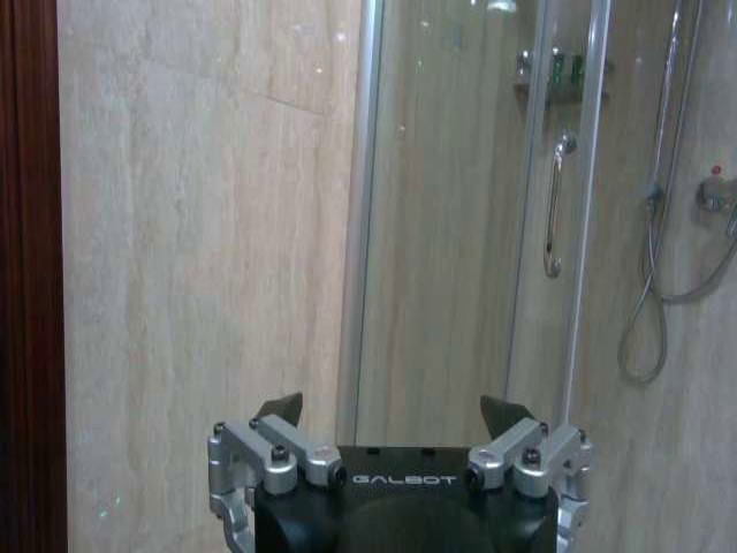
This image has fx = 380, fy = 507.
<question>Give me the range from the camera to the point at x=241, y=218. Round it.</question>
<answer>0.66 metres</answer>
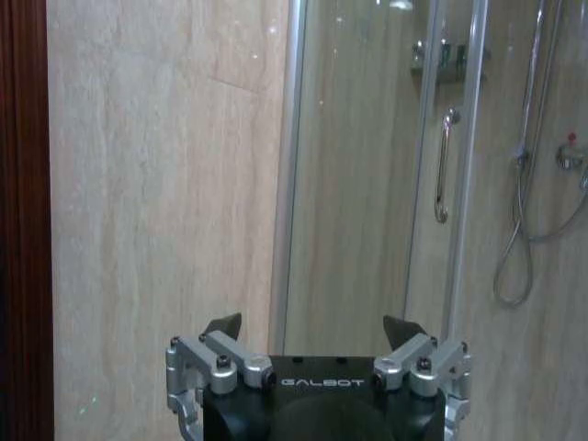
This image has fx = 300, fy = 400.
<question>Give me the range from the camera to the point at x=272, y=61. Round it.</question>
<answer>0.77 metres</answer>
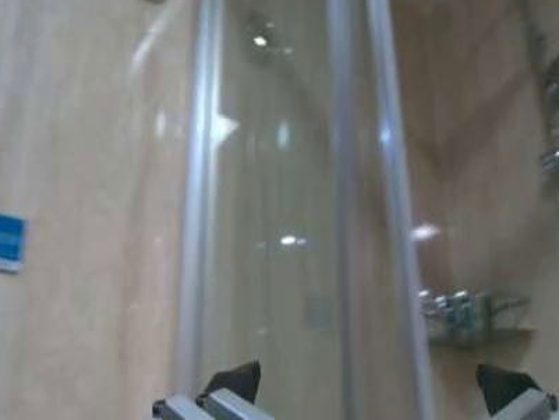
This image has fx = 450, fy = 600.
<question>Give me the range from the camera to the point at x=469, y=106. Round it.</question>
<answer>1.39 metres</answer>
